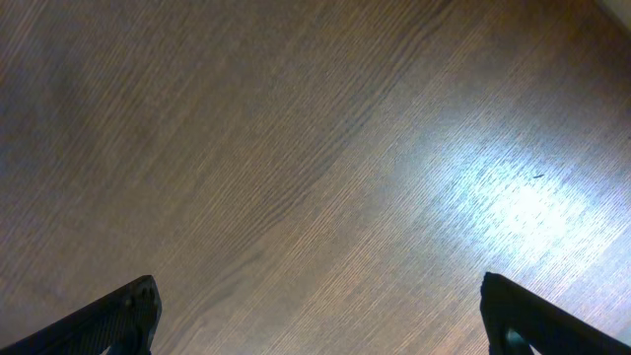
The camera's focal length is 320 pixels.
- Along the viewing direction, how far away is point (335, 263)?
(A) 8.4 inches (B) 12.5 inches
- B
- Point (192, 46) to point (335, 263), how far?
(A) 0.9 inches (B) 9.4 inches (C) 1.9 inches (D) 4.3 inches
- B
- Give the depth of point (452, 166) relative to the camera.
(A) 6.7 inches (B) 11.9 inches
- B
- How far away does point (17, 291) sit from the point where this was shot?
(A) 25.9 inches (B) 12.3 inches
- B
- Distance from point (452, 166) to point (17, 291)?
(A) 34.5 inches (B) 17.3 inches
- B
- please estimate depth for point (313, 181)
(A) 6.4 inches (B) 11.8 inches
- B
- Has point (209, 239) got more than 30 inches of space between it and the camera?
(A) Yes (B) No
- B
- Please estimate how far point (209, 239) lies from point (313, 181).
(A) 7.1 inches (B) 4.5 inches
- B
